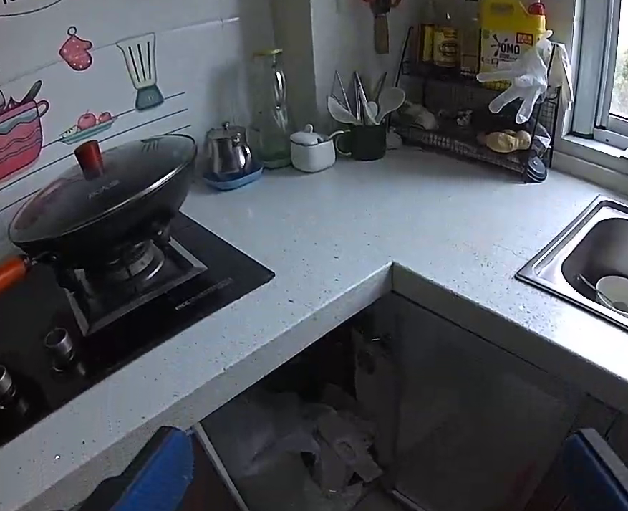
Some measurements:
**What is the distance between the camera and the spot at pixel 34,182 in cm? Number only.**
72

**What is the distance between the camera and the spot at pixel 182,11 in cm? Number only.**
78

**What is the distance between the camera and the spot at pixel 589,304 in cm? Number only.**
47

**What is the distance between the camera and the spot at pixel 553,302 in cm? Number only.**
49

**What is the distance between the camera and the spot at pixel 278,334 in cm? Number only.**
50

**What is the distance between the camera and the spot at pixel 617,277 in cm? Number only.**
72

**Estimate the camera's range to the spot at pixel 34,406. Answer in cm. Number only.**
42

